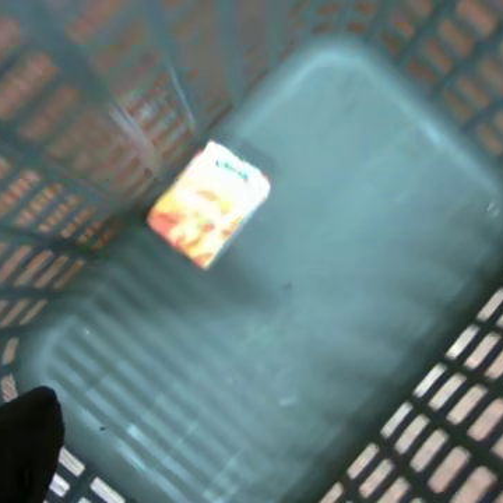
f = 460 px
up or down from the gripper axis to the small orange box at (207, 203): down
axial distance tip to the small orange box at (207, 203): 0.22 m
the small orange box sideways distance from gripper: left 0.06 m
